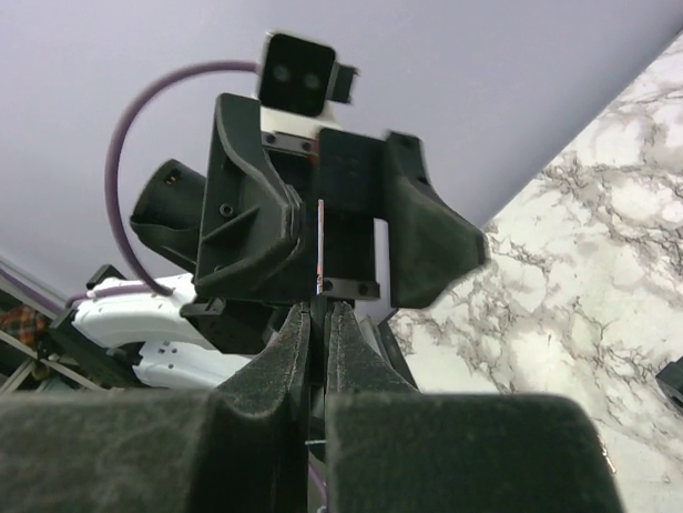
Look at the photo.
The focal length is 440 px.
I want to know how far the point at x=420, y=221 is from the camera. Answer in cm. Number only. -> 19.0
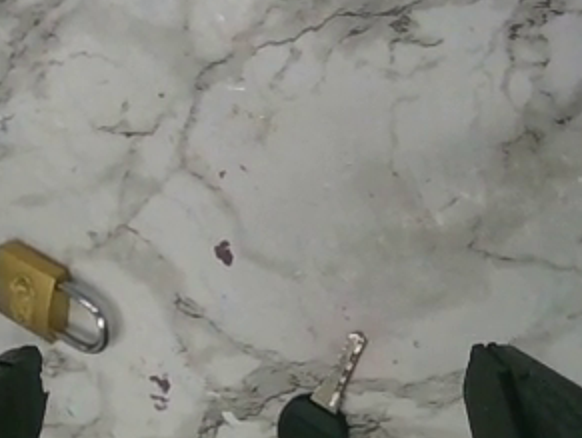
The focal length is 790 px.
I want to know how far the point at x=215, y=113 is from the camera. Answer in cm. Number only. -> 25.3
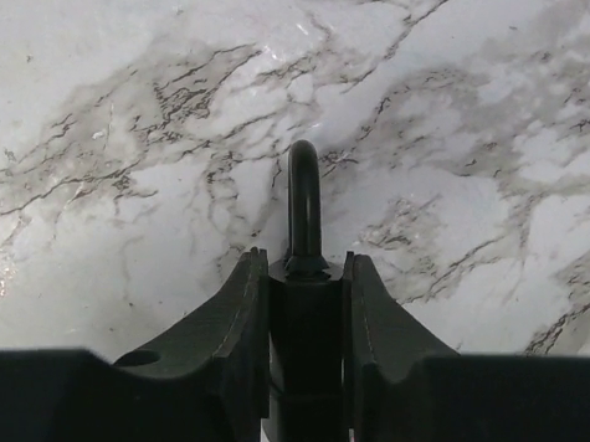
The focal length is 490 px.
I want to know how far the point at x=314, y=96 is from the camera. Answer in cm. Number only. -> 17.9
